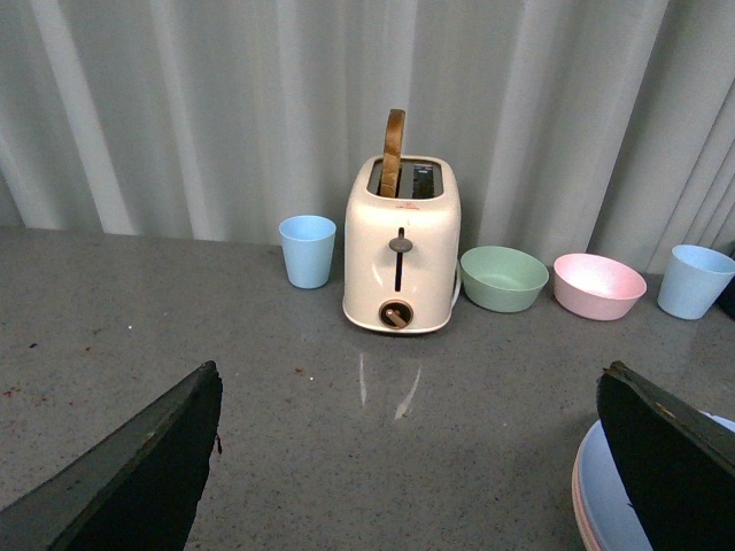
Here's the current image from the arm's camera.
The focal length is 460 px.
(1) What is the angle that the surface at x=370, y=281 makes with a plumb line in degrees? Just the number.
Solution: 2
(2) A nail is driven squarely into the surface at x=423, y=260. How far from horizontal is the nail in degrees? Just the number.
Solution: 2
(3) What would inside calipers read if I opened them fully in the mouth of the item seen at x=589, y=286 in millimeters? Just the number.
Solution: 111
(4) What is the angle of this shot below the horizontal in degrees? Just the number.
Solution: 30
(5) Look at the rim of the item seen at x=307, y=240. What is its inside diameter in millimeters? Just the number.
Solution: 72
